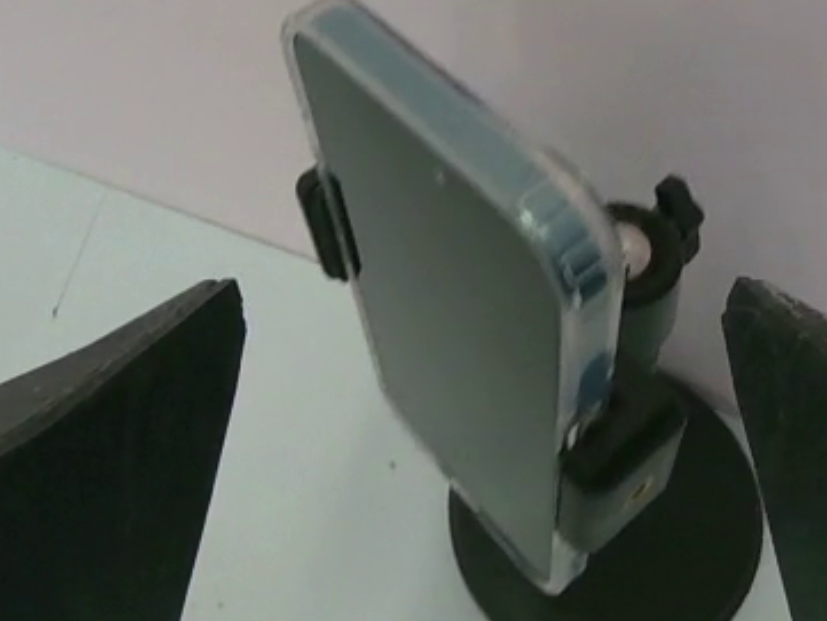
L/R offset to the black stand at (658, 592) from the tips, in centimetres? 6.0 cm to the right.
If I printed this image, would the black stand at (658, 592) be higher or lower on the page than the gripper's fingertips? In the image, the black stand at (658, 592) appears lower than the gripper's fingertips.
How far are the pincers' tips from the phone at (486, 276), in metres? Estimated at 0.005 m.
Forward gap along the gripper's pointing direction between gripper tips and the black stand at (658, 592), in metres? About 0.007 m along the axis.
